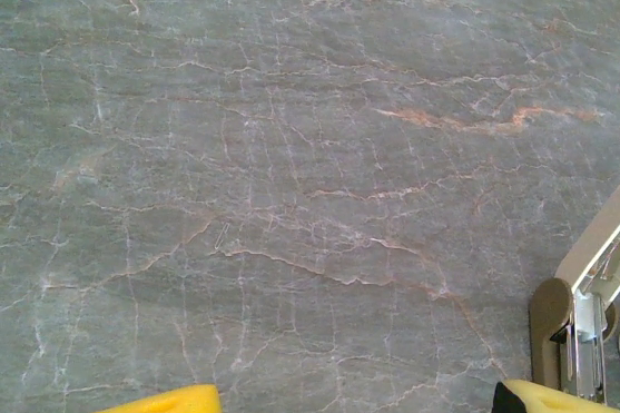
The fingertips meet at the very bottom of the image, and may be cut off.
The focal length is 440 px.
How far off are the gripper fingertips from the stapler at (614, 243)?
14.9 cm
